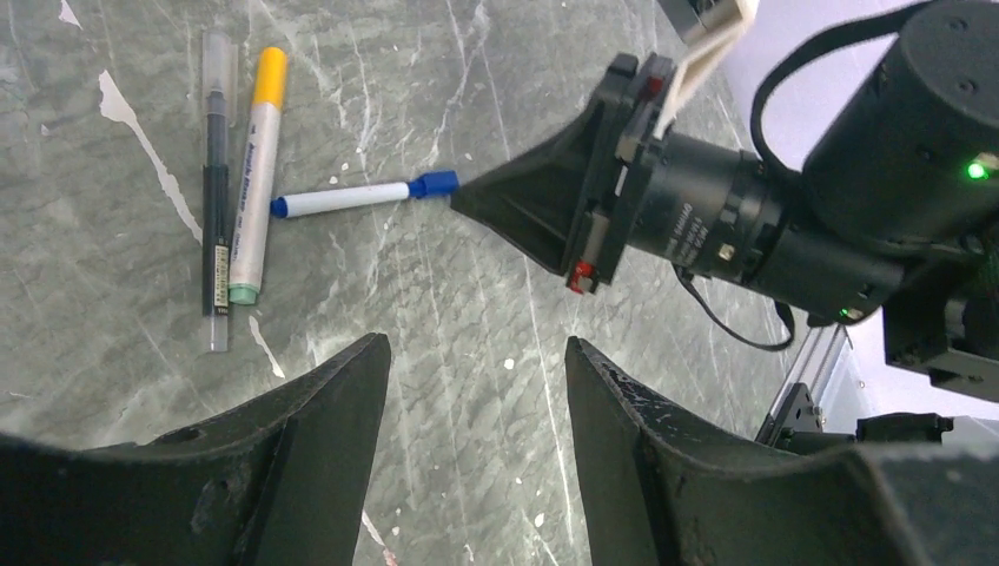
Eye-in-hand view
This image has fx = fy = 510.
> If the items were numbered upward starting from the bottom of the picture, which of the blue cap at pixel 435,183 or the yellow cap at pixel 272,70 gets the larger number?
the yellow cap
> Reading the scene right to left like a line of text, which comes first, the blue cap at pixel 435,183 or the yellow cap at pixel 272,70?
the blue cap
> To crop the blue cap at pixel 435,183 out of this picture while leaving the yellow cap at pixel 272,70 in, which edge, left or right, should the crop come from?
right
